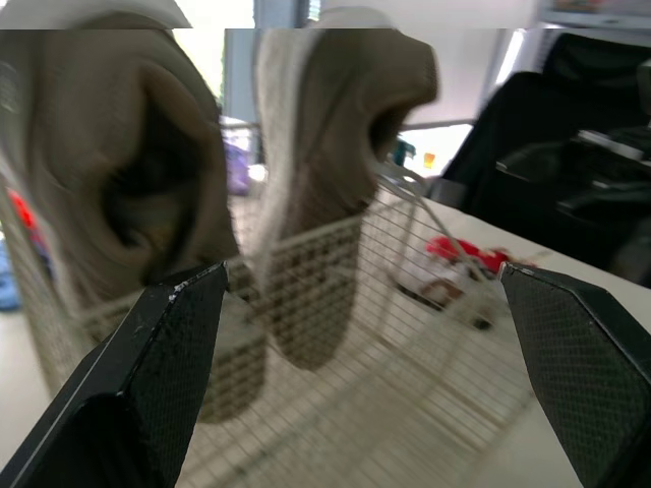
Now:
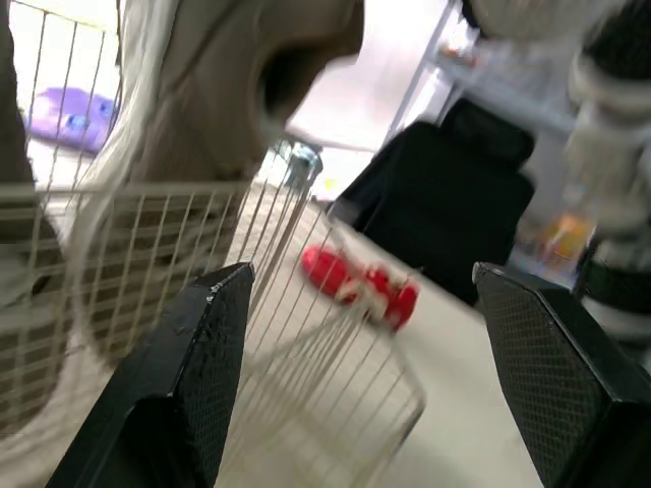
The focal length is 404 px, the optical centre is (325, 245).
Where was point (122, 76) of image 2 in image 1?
[269, 156]
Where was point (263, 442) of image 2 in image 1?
[415, 409]
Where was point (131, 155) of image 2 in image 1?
[286, 209]
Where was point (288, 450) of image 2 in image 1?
[437, 414]
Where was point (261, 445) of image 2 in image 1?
[414, 412]
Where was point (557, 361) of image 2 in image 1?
on the gripper
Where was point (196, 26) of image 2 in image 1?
[316, 114]
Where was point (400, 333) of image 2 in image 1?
hidden
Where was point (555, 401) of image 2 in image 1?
on the gripper
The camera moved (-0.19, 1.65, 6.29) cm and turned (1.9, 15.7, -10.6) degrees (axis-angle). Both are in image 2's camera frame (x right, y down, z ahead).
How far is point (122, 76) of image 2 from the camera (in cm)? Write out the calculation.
Same point in image 1: (269, 156)
Lens distortion: small
With the camera's turn undone = (269, 156) rotated by (-1.9, -15.7, 10.6) degrees = (168, 144)
Shift in y = 144 - 76 = 68 px
Pixels from centre = 144 - 245 = -101 px
Depth = (focal length * move down - pixels from centre * move ahead) / shift = (404 * 1.65 - (-101) * 6.29) / 68 = (666.6 - (-635.29)) / 68 = 1301.89 / 68 = 19.1 cm
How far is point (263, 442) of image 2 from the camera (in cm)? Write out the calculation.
Same point in image 1: (415, 409)
Lens distortion: small
With the camera's turn undone = (415, 409) rotated by (-1.9, -15.7, 10.6) degrees = (271, 426)
Shift in y = 426 - 442 = -16 px
Pixels from centre = 426 - 245 = 181 px
Depth = (focal length * move down - pixels from centre * move ahead) / shift = (404 * 1.65 - 181 * 6.29) / (-16) = (666.6 - 1138.49) / (-16) = -471.89 / (-16) = 29.5 cm
